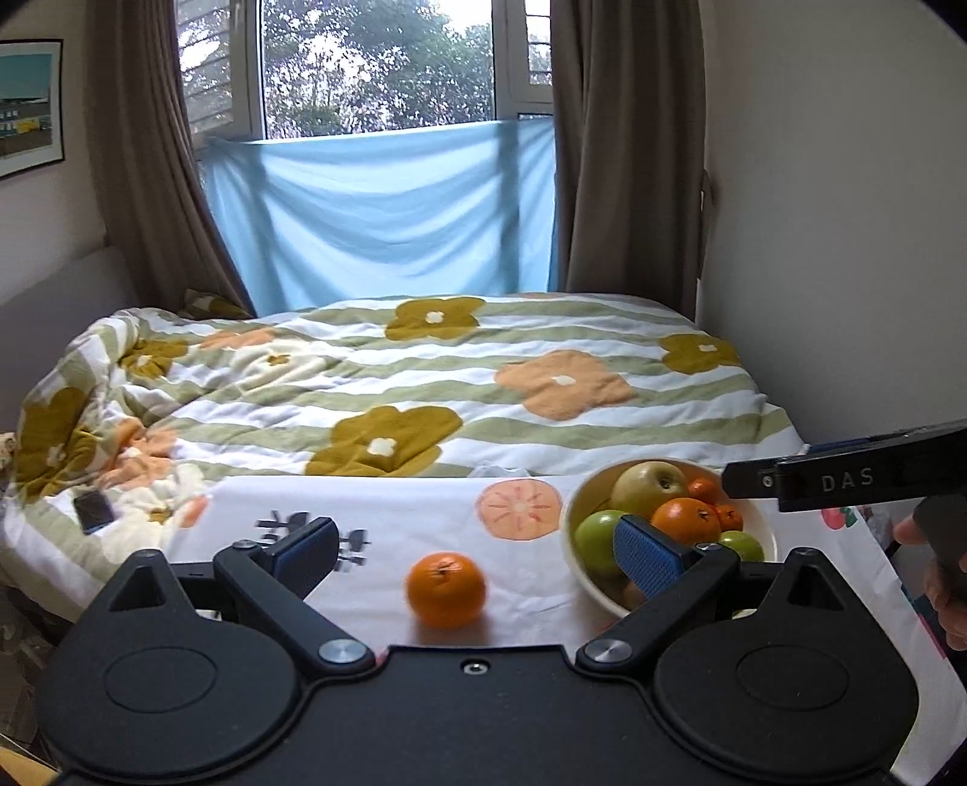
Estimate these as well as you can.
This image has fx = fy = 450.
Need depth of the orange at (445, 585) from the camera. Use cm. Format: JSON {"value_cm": 30.5}
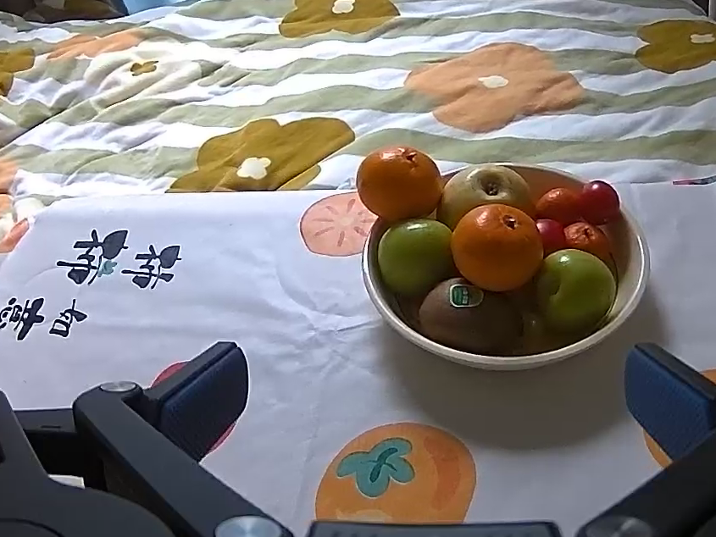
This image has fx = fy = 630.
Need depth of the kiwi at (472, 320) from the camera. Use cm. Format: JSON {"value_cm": 38.7}
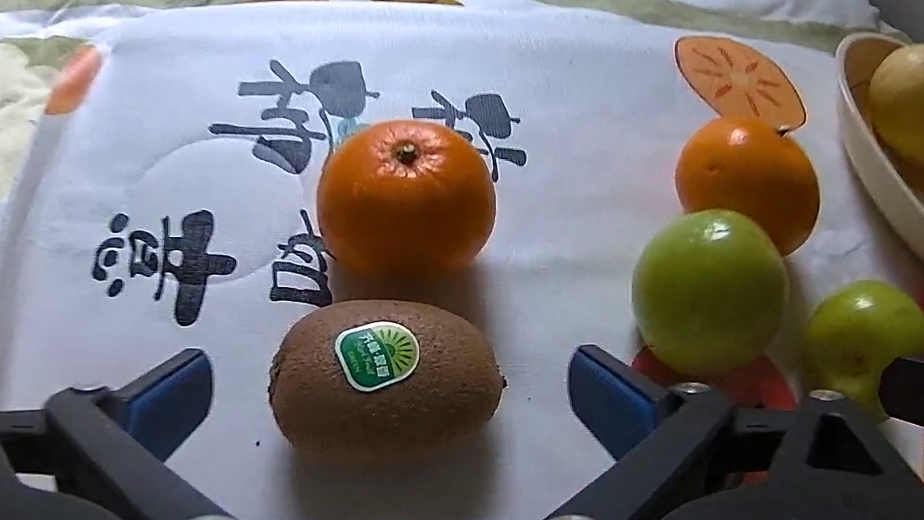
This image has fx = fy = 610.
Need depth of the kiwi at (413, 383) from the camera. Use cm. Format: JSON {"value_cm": 15.2}
